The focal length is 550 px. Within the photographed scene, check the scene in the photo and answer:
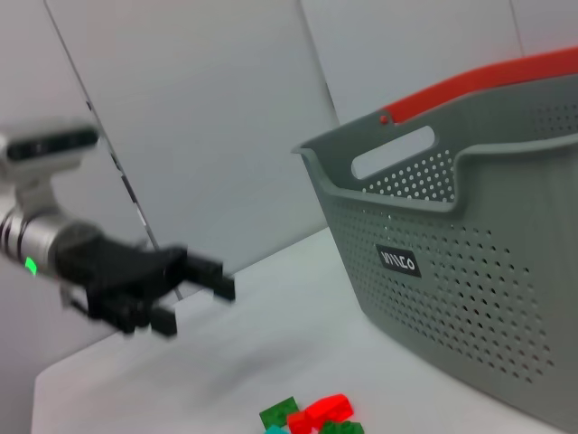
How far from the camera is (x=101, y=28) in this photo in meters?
0.808

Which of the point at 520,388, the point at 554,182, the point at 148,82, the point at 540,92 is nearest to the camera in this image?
the point at 554,182

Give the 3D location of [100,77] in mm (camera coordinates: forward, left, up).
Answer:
(817, 287, 209)

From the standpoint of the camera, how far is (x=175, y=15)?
2.758 feet

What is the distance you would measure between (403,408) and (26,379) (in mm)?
638

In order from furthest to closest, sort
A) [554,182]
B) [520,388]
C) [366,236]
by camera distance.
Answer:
[366,236] > [520,388] > [554,182]

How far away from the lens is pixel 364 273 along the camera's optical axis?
52.1 centimetres

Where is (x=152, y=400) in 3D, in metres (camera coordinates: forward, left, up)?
(0.612, 0.158, -0.202)

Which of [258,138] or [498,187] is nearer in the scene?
[498,187]

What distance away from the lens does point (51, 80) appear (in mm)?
795

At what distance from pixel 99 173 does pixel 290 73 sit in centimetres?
34.7

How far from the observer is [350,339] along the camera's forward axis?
57.4 centimetres

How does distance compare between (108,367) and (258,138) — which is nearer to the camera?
(108,367)

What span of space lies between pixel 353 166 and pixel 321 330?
1.424 ft

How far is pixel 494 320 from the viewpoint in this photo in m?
0.356

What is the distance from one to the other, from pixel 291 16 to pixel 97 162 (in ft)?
1.281

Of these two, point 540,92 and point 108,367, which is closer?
point 540,92

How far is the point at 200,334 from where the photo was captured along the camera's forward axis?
0.733m

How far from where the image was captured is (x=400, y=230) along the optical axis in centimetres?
41.2

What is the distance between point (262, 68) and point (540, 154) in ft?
2.285

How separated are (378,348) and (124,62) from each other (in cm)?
57.2

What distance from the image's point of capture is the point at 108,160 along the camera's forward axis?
0.838 m

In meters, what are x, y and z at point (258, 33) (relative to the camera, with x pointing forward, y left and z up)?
(0.890, 0.058, 0.300)
